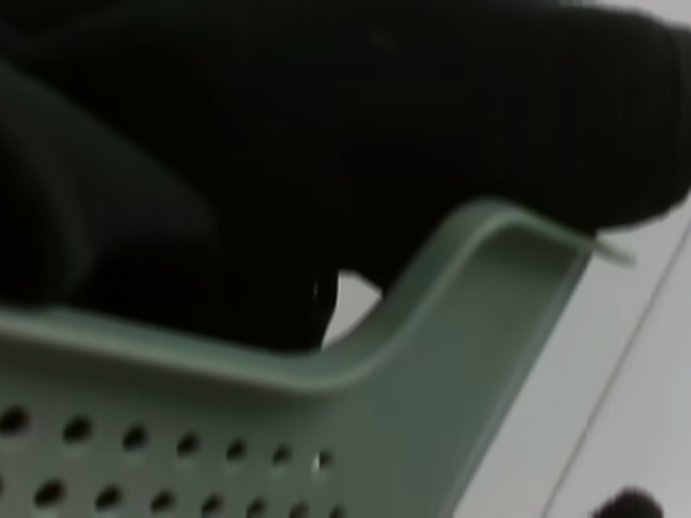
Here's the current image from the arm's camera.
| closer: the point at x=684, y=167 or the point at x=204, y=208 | the point at x=204, y=208 |
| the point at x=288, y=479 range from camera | 19.7 cm |
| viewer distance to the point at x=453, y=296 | 20.0 cm |
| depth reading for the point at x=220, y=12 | 19.3 cm |
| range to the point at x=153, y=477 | 17.7 cm |
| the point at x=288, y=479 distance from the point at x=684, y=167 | 8.4 cm |
